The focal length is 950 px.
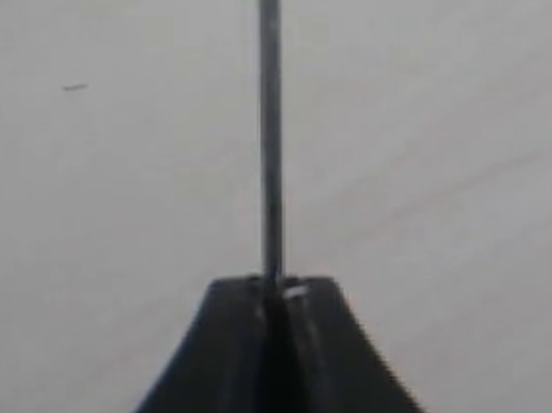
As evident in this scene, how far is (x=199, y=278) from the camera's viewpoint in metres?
0.18

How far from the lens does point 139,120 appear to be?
17.7 cm

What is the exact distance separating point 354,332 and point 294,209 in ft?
0.26

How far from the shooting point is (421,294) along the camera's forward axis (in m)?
0.18

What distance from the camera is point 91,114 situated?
177mm

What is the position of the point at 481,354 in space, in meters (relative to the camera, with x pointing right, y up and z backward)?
(0.039, -0.027, -0.185)

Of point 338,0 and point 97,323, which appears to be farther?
point 97,323

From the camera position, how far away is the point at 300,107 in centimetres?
17.4

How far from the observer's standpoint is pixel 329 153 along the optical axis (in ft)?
0.58

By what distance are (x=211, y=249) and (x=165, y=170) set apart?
1.8 cm

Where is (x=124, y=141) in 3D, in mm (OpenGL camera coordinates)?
(-29, 12, -178)

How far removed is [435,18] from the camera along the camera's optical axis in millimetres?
167

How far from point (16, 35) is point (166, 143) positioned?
0.03 meters

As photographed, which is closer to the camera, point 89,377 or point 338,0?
point 338,0

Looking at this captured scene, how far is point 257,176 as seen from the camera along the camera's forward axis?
7.03 inches

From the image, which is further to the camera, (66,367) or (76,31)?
(66,367)

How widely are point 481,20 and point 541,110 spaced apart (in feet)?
0.07

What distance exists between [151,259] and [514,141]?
72mm

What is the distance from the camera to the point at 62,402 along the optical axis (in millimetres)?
195

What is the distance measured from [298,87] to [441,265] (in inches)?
1.68

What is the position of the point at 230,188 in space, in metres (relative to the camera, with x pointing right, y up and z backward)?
(-0.009, 0.003, -0.180)
